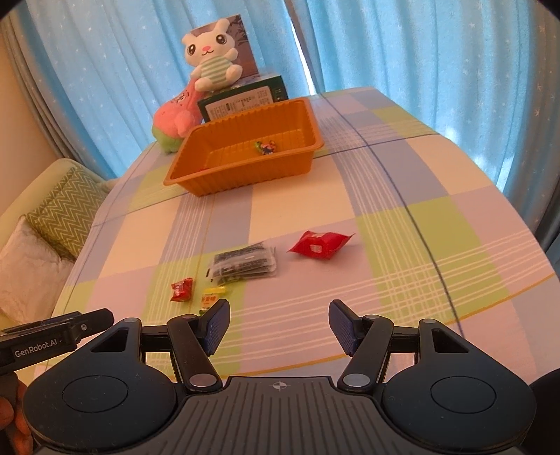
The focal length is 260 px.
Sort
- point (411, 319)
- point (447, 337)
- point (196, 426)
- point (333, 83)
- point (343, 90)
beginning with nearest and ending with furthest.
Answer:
point (196, 426) → point (447, 337) → point (411, 319) → point (343, 90) → point (333, 83)

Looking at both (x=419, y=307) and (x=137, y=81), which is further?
(x=137, y=81)

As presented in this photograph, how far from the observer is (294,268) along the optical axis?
30.2cm

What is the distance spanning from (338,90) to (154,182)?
23.65 inches

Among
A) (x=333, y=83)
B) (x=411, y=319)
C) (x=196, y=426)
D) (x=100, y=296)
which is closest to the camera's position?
(x=196, y=426)

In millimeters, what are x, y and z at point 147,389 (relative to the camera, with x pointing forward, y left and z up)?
(49, 31, -35)

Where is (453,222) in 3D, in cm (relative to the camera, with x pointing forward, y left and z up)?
(28.1, -22.0, 2.5)

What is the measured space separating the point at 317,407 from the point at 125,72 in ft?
4.05

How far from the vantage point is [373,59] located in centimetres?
64.8

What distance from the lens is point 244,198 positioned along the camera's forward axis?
42.1 cm

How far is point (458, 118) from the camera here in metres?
0.71

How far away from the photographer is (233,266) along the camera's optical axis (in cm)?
29.8

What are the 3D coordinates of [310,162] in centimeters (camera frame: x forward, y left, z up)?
(40.6, -4.8, 12.7)

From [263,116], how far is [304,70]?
1.153 feet

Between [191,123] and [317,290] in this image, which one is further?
[191,123]

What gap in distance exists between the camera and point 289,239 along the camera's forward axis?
13.21 inches

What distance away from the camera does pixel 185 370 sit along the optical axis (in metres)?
0.06

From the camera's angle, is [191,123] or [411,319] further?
[191,123]

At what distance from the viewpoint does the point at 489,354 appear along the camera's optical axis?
0.557ft

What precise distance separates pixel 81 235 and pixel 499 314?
4.558ft

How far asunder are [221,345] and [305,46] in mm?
802

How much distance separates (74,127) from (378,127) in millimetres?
1512

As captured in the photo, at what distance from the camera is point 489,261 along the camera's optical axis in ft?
0.76
